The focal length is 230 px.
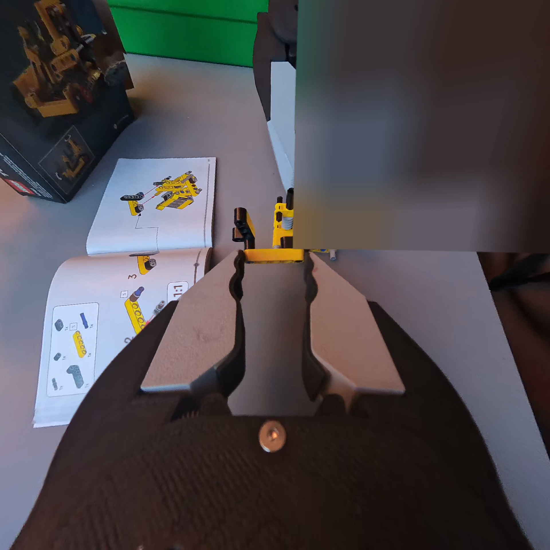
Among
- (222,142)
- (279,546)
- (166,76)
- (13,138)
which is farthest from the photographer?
(166,76)

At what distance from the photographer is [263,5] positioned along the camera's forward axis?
28.8 cm

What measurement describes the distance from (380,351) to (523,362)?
0.203 meters

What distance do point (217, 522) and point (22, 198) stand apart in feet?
1.012

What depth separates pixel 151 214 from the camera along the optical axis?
208 millimetres

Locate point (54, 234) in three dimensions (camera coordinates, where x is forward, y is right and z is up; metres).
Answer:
(0.199, -0.189, 0.035)

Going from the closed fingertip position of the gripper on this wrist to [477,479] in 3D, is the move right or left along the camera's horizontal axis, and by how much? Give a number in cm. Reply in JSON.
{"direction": "right", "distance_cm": 4.1}

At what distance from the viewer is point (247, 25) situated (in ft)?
1.009

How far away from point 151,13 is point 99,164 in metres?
0.248

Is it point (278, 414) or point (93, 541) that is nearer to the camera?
point (93, 541)

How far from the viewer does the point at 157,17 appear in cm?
31.4

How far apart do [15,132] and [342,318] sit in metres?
0.254

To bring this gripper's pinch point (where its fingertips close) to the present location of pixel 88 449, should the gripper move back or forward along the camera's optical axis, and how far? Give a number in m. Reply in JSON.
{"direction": "back", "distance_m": 0.101}

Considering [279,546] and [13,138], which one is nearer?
[279,546]

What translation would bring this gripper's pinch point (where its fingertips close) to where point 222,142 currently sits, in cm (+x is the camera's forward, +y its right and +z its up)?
(11.5, -6.0, 13.9)

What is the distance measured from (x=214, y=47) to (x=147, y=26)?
0.095 metres

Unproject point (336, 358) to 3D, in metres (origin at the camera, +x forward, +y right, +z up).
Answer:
(0.071, 0.019, -0.026)

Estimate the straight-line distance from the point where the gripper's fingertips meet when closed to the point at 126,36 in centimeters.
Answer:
44.0

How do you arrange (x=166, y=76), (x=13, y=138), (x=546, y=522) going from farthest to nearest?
(x=166, y=76), (x=13, y=138), (x=546, y=522)

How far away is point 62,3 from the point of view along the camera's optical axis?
17.9 cm

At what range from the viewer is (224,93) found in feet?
1.035

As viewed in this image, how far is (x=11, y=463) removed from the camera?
12.8cm

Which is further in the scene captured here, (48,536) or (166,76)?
(166,76)

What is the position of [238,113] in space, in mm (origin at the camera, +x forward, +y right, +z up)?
(296, -46, 206)

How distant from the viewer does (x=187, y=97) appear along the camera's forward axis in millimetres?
307

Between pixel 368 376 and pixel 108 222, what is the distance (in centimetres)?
23.0

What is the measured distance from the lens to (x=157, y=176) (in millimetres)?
235
